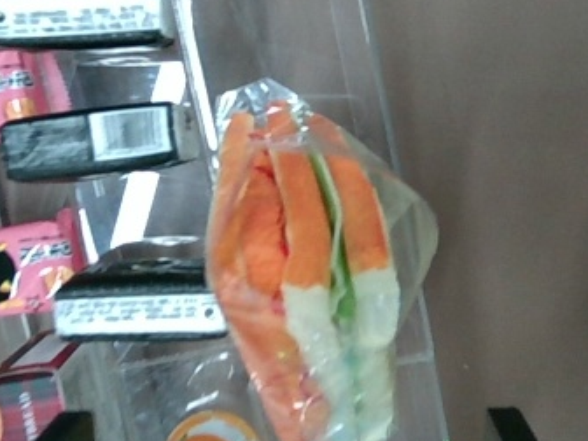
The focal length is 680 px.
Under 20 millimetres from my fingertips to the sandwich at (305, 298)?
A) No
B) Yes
A)
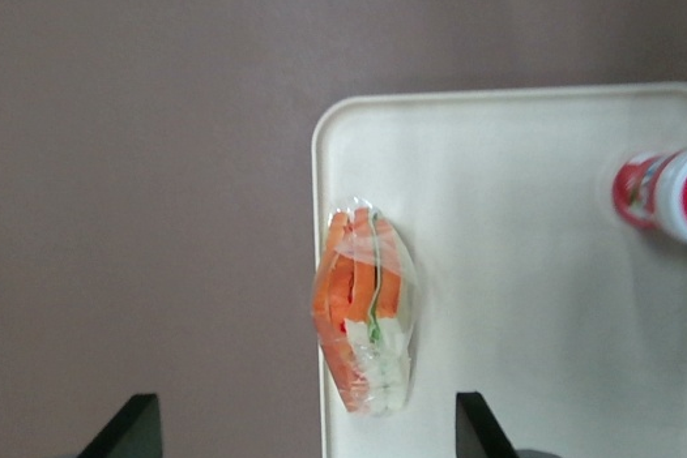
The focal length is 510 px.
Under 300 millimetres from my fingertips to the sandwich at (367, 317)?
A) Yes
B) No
A)
